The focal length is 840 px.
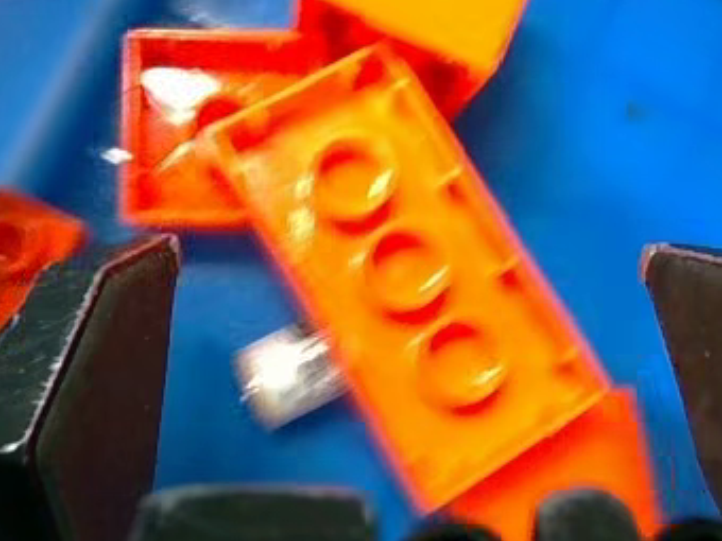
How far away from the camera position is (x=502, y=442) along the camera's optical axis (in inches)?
4.19

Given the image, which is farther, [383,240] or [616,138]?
[616,138]

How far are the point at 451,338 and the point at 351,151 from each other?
1.10 inches

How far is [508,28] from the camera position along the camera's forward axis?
11.2 cm

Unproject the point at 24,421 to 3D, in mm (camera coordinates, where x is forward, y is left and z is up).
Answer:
(61, 25, -11)

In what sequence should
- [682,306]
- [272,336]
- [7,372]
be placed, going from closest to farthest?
[7,372] → [682,306] → [272,336]

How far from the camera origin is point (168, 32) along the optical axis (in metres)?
0.12

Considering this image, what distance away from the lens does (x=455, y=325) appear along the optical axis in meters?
0.11

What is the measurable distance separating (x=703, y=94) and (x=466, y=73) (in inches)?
2.23

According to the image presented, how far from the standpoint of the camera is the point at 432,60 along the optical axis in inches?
4.42

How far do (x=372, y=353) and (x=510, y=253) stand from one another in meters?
0.02

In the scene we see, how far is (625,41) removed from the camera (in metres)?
0.14

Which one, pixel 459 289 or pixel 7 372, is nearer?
pixel 7 372

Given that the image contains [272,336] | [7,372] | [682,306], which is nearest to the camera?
[7,372]

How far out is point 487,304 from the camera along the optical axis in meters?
0.11

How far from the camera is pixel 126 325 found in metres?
0.08

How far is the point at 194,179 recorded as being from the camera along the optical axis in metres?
0.12

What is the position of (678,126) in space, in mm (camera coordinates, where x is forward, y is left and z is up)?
(144, -55, 25)

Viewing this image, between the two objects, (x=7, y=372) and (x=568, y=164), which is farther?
(x=568, y=164)

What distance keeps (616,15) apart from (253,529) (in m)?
0.12

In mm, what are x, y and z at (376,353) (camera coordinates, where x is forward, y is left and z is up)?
(107, -2, -10)

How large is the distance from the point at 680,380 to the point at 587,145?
0.05m

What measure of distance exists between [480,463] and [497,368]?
12 mm
